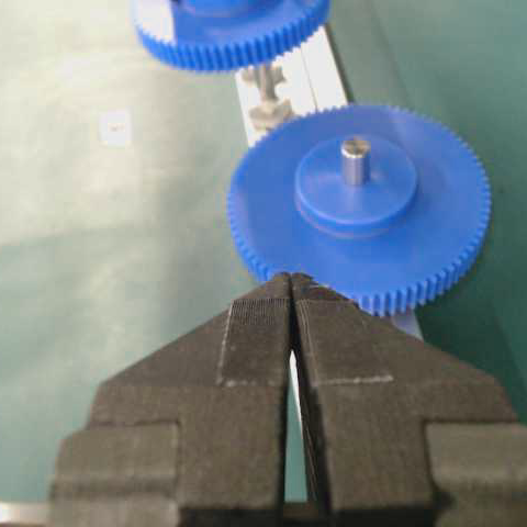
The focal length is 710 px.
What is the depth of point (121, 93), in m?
0.456
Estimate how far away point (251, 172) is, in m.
0.338
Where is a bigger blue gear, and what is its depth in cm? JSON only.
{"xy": [391, 240], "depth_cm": 30.4}
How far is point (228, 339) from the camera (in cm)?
11.2
